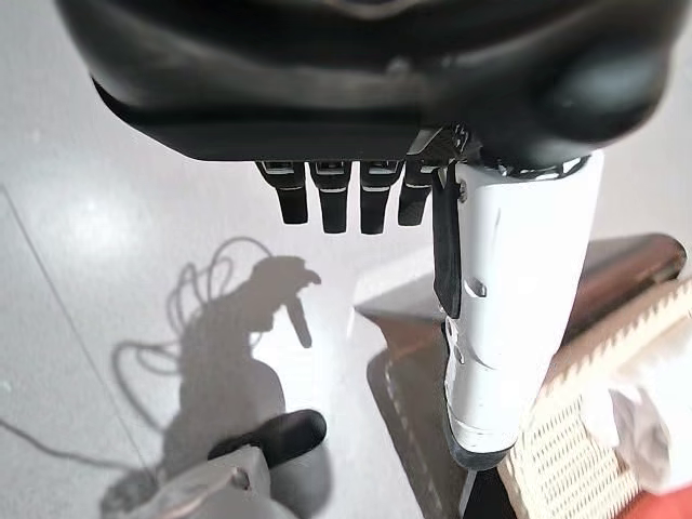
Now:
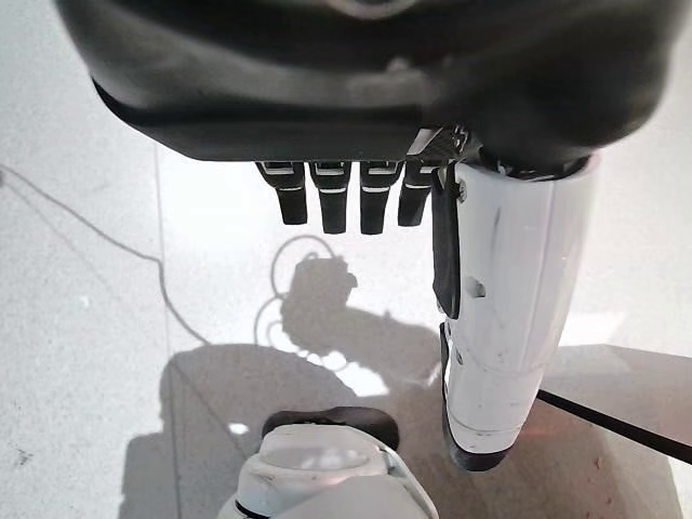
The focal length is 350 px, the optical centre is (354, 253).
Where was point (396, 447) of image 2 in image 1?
hidden
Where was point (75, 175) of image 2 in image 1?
out of view
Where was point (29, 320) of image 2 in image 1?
out of view
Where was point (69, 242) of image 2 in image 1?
out of view
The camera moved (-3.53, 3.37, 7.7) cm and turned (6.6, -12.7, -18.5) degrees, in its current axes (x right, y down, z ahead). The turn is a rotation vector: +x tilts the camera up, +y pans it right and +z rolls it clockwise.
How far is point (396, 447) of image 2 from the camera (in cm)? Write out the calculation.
In image 1: hidden, so can't triangulate
Depth ≈ 47.6 cm
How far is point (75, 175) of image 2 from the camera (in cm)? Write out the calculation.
In image 1: out of view, so can't triangulate
Depth ≈ 53.7 cm
